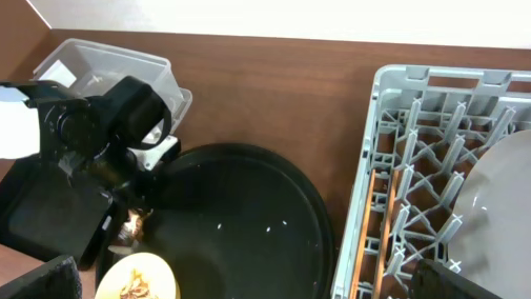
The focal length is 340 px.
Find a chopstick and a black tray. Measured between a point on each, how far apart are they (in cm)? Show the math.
Chopstick: at (395, 173), depth ~ 49.2 cm
Black tray: at (239, 228), depth ~ 52.5 cm
Offset across the image ~ 24.3 cm
Depth offset = 52.5 - 49.2 = 3.3 cm
Total distance = sqrt(offset across the image**2 + depth offset**2) = sqrt(24.3**2 + 3.3**2) = 24.5 cm
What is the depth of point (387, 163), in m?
0.51
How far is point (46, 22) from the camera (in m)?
1.03
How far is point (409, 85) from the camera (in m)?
0.51
